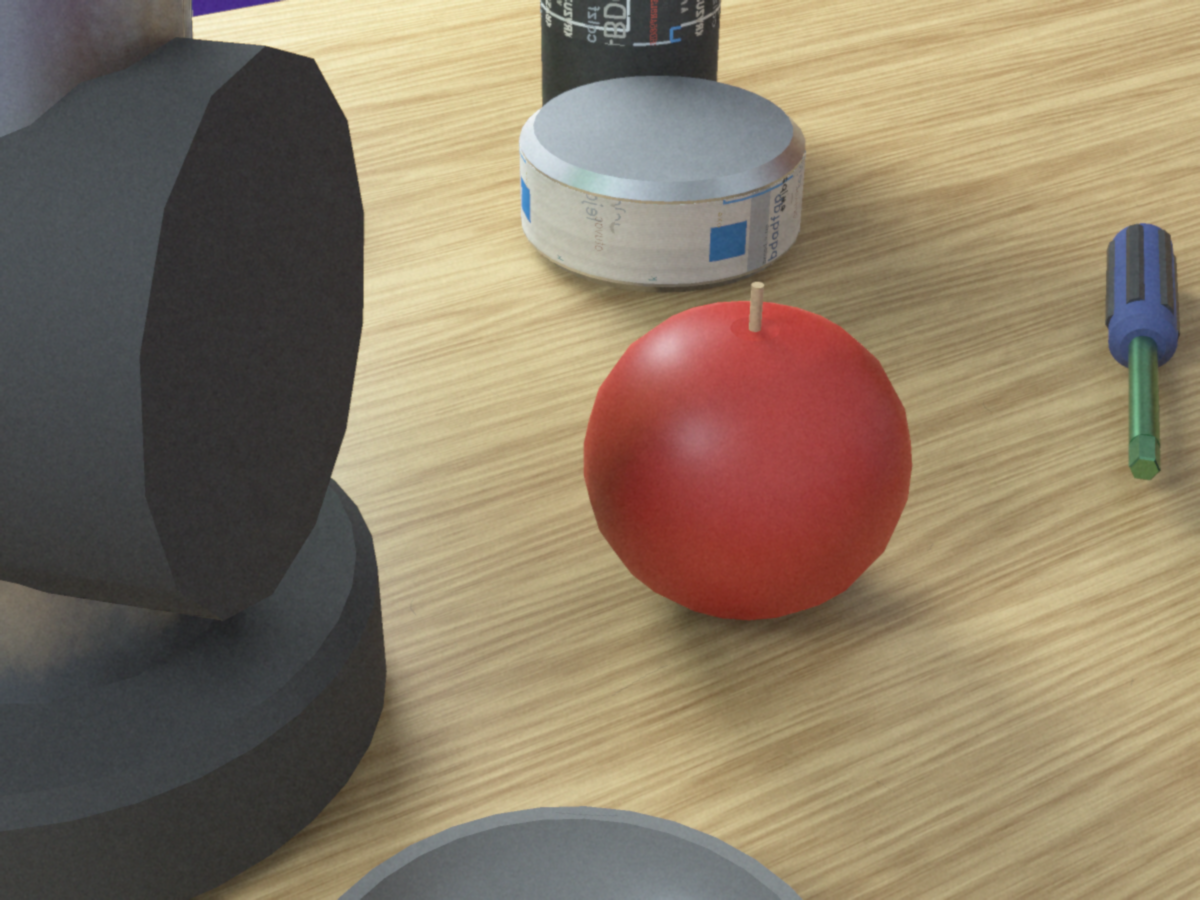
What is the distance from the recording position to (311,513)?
32.1cm

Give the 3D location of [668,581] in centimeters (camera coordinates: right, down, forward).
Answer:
(1.4, 2.7, 35.5)

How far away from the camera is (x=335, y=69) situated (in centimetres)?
63.8

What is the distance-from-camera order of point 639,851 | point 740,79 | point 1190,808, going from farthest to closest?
point 740,79 > point 1190,808 > point 639,851

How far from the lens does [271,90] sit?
277mm

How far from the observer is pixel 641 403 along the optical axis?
0.349 meters

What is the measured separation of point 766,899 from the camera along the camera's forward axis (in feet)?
0.945

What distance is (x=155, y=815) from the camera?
0.293 metres

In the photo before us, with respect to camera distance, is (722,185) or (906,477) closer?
(906,477)

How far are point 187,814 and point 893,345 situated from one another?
0.252 m

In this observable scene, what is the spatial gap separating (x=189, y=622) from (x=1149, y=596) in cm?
21.0

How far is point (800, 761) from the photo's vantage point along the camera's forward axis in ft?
1.121

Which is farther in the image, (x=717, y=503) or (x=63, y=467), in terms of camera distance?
(x=717, y=503)

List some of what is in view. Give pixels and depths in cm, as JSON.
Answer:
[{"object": "can", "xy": [661, 183], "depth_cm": 47.9}]

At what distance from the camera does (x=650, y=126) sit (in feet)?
1.675

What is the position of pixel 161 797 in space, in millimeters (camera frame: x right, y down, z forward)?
(-74, 59, 291)

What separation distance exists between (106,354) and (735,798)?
0.505ft

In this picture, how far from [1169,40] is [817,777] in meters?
0.435
